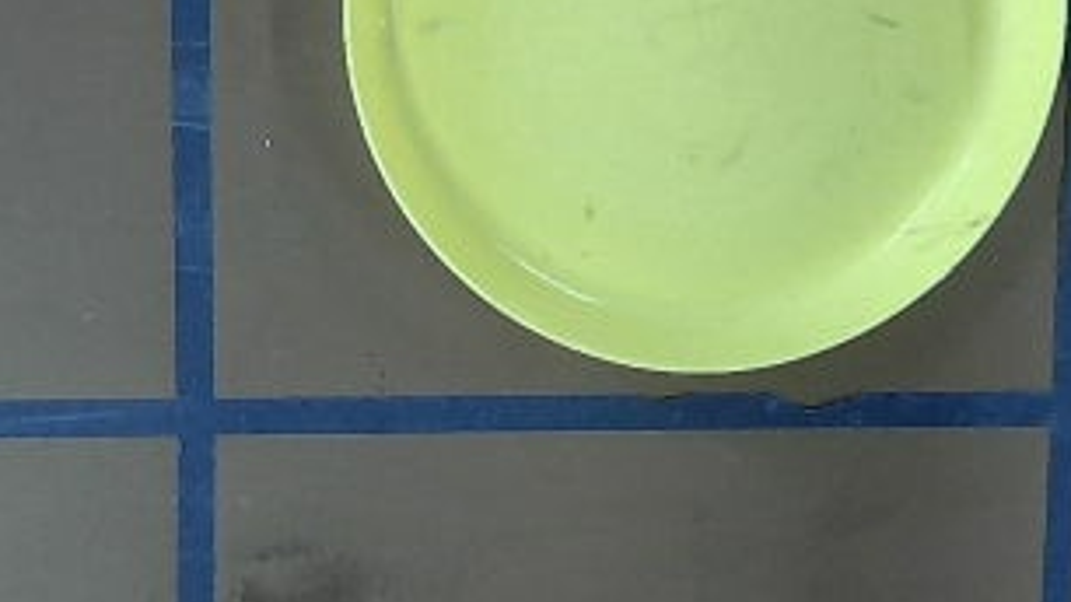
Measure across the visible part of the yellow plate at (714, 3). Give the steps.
Actual size ≈ 18.7 cm
Endpoints: (344, 3), (1062, 3)
Size in pixels = 1062 - 344 = 718 px
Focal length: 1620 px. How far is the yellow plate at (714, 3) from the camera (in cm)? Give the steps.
Distance = focal length · actual size / size in pixels = 1620 · 18.7 / 718 = 42.2 cm
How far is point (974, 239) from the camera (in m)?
0.43
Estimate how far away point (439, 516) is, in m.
0.44
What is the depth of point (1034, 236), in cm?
44.4
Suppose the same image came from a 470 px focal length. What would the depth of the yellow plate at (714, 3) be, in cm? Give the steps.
Distance = focal length · actual size / size in pixels = 470 · 18.7 / 718 = 12.2 cm
